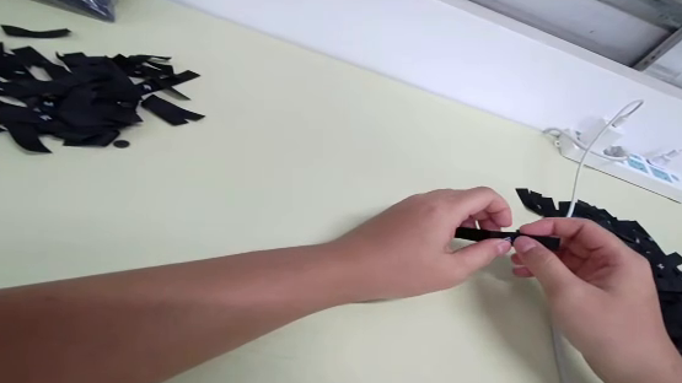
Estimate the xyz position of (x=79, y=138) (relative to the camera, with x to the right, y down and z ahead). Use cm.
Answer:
(-18.3, -5.3, 31.5)

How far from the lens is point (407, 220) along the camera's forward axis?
9.47 inches

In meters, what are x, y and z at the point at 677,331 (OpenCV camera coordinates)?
(0.303, 0.168, 0.319)

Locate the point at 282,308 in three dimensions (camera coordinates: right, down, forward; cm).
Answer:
(-2.6, 7.5, 20.4)

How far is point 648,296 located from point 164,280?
261 millimetres

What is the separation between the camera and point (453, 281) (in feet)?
0.792

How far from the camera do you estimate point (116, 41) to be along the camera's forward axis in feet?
1.390

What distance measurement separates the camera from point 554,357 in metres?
0.275

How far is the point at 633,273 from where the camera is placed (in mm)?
217

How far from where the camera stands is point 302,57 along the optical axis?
50.6 cm

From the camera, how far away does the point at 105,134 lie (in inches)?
12.70

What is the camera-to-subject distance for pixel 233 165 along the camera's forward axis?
33.8cm

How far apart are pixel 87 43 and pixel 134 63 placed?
4.9cm

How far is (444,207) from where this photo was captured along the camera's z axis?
0.241m
